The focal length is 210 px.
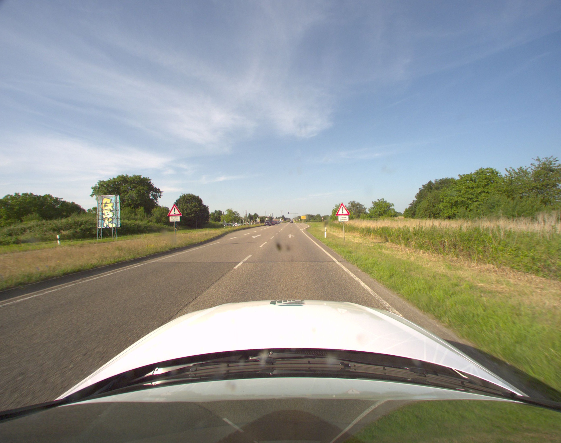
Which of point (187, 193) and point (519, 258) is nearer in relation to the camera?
point (519, 258)

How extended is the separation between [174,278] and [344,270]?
479cm

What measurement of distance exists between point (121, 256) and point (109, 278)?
123 inches

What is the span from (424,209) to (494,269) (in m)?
57.9

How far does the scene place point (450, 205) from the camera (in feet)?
155

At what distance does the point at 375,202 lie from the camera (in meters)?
70.5

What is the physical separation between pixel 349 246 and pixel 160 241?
1063 cm

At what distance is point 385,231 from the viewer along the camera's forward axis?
1496 centimetres

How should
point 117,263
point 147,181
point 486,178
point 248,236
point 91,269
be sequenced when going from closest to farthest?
point 91,269 < point 117,263 < point 248,236 < point 486,178 < point 147,181

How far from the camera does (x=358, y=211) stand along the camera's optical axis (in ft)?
183

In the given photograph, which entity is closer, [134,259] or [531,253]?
[531,253]

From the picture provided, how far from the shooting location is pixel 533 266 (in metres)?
5.95

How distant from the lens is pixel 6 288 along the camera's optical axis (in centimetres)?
455

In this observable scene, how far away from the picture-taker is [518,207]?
26082mm

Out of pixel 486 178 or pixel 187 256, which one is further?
pixel 486 178

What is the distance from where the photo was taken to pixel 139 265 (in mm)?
7333

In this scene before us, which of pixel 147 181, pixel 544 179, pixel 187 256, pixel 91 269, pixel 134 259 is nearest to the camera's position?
pixel 91 269

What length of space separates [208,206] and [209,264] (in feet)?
200

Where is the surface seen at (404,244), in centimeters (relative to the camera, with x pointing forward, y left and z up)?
(1228, -703, -139)

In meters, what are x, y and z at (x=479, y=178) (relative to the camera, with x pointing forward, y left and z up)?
(44.50, -41.38, 8.67)

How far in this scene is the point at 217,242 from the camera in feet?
49.2

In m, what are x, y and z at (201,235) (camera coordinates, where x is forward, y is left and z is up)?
(17.20, 6.77, -1.21)

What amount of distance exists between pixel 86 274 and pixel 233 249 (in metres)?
5.87
